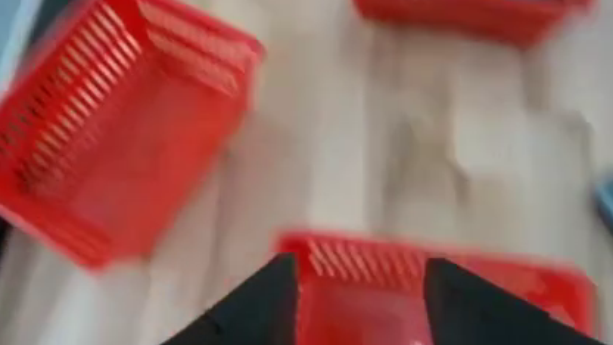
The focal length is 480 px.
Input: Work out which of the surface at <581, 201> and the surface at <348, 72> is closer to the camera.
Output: The surface at <581, 201>.
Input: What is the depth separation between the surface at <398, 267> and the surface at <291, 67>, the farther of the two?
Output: 3.5 inches.
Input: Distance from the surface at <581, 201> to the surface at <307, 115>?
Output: 7.2 inches.
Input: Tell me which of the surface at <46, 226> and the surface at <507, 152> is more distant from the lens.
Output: The surface at <507, 152>.
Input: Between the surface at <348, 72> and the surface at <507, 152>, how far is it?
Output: 4.7 inches.
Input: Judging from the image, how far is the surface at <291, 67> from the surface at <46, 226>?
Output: 7.2 inches.
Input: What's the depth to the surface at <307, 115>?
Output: 12.8 inches.
